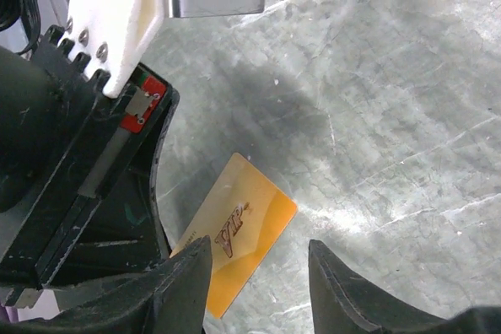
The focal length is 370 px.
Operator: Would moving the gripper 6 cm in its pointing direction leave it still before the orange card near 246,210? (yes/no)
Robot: No
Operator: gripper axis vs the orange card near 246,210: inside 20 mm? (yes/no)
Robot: No
